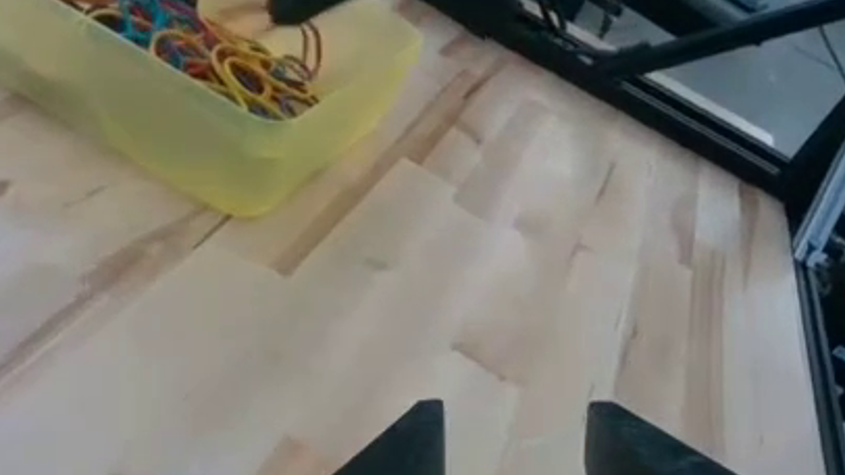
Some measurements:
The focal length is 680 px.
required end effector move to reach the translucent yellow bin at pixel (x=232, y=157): Left by 118 millimeters, up by 16 millimeters and forward by 227 millimeters.
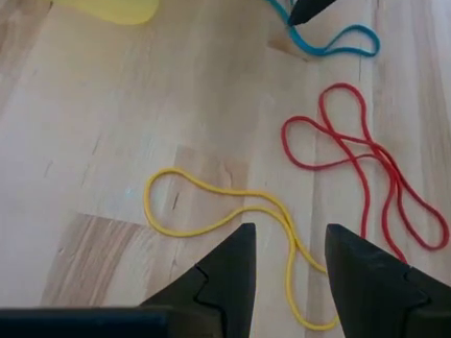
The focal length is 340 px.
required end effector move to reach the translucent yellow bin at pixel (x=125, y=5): Left by 96 millimeters, up by 86 millimeters and forward by 138 millimeters.
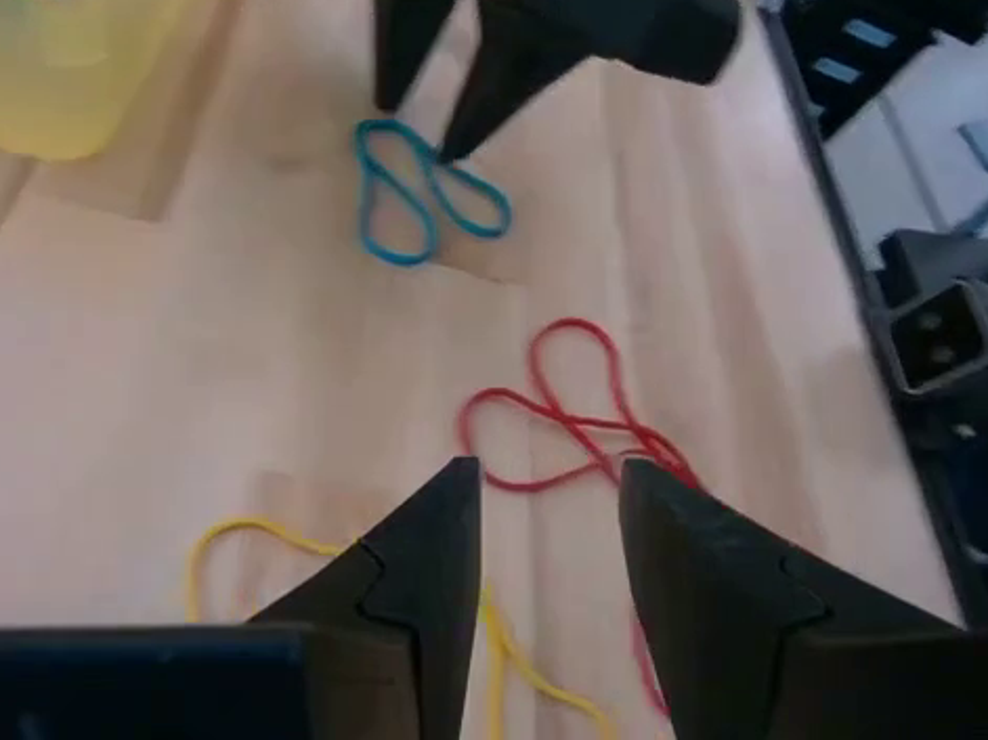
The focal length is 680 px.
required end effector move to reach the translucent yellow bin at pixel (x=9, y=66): Left by 143 millimeters, up by 71 millimeters and forward by 104 millimeters.
